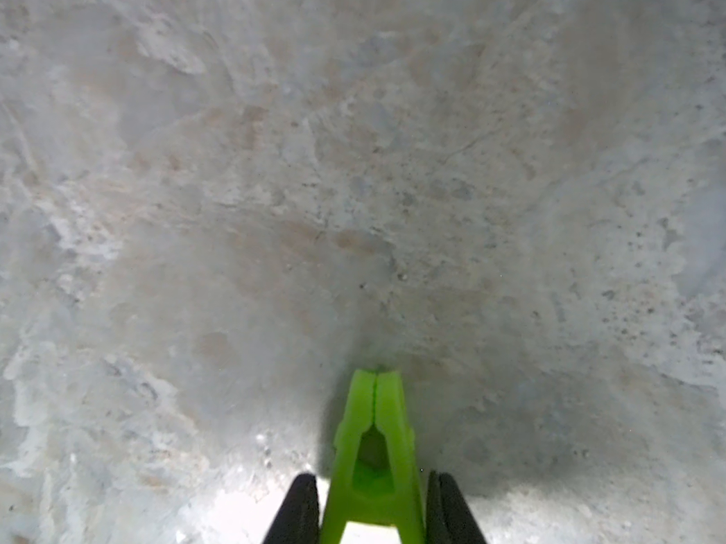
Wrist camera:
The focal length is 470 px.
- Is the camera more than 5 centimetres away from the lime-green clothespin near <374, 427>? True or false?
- True.
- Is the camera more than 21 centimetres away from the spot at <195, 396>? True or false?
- False.
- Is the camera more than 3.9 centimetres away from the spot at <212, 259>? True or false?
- True.
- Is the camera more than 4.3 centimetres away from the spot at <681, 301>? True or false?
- True.
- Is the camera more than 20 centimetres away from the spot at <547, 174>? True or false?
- False.
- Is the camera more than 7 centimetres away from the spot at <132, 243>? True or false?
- True.
